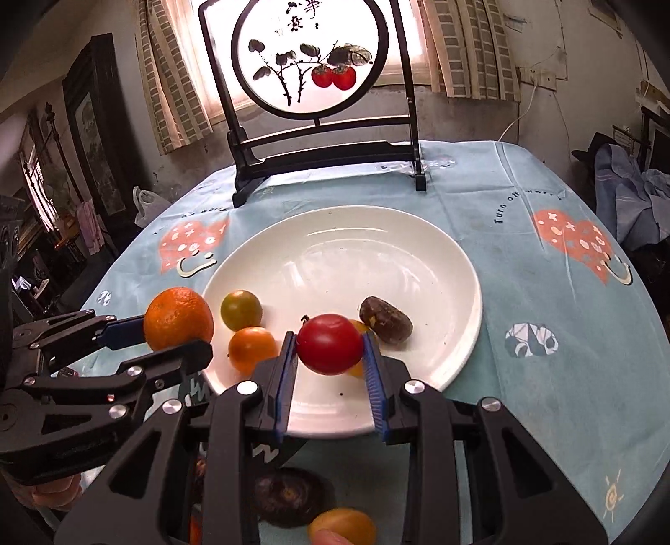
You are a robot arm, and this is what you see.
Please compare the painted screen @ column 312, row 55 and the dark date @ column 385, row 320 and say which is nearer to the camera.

dark date

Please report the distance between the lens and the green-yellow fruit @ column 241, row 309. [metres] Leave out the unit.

0.213

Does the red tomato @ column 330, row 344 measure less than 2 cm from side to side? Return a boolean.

False

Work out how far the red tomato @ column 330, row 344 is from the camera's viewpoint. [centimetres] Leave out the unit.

10.8

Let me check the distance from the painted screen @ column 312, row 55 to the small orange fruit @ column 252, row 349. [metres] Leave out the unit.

0.444

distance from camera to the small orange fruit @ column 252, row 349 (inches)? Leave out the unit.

6.9

